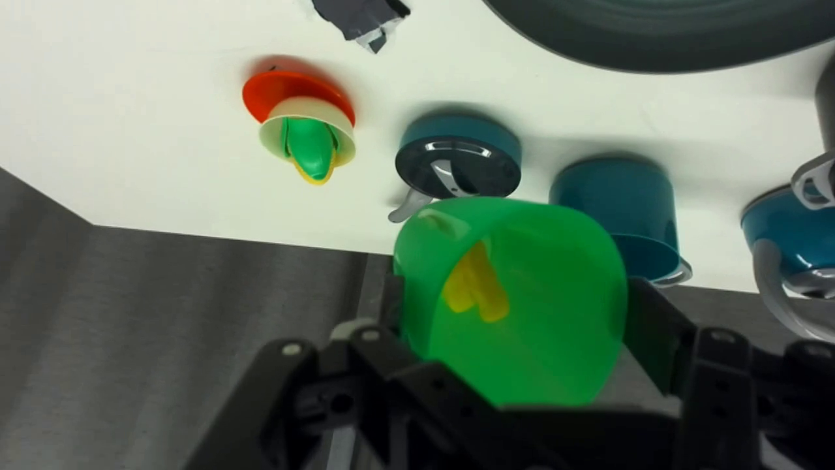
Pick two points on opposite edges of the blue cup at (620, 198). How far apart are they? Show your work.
True size: about 10.9 cm
Endpoints: (580, 162), (678, 252)
Size in pixels = sqrt((678 - 580)^2 + (252 - 162)^2) = 133 px
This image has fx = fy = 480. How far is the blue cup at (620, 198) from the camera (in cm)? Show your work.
Depth = focal length * true size / size in pixels = 480 * 10.9 / 133 = 39.3 cm
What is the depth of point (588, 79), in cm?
34.4
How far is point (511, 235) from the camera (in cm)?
19.1
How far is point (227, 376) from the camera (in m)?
1.16
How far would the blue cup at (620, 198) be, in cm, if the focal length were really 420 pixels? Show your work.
Depth = focal length * true size / size in pixels = 420 * 10.9 / 133 = 34.4 cm
